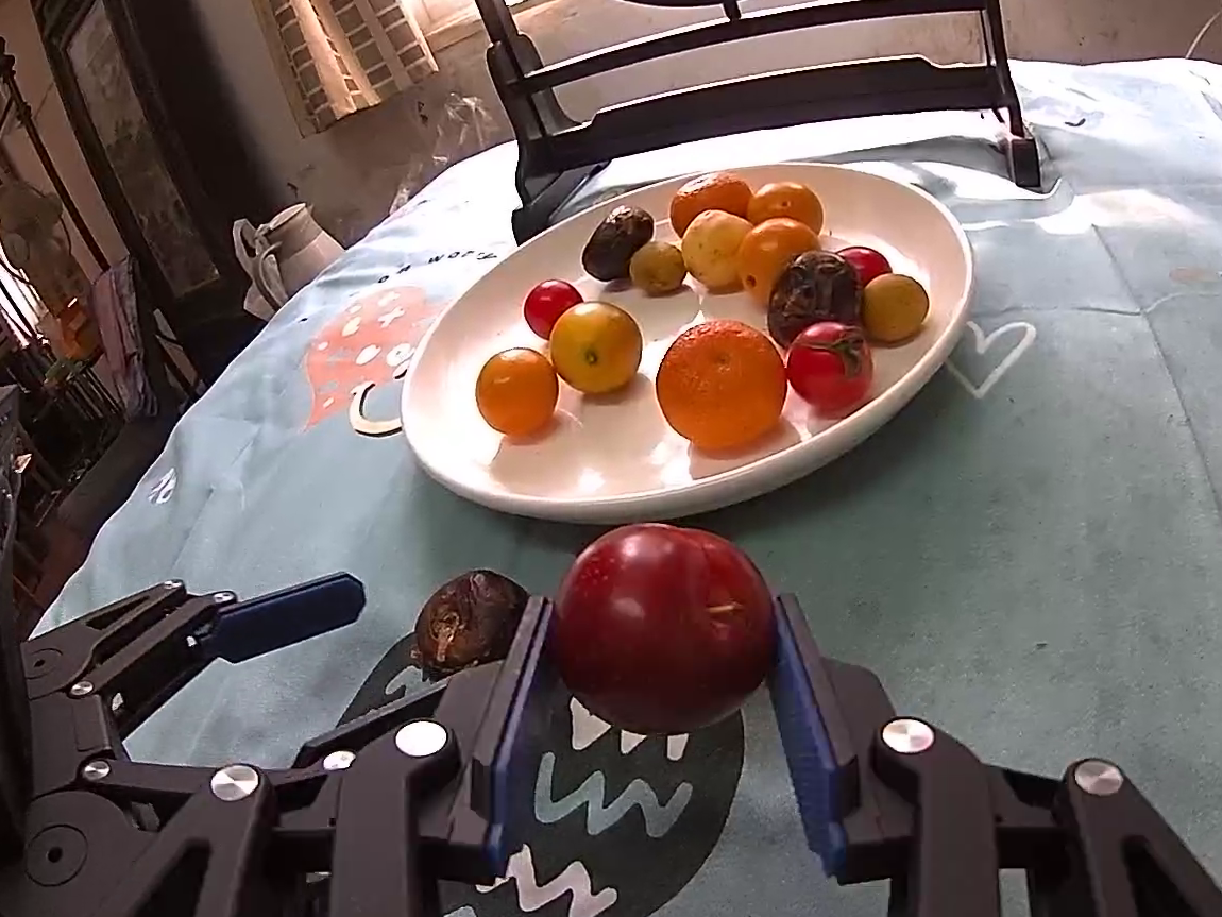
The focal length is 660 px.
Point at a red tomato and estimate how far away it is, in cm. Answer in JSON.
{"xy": [661, 626], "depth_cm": 10.1}
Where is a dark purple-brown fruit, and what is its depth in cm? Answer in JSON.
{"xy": [814, 290], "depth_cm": 23.2}
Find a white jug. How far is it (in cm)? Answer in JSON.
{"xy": [283, 252], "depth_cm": 90.4}
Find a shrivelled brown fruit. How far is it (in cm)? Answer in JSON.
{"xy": [465, 626], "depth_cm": 19.1}
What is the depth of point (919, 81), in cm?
36.2
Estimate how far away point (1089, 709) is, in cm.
12.8
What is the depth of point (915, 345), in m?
0.229
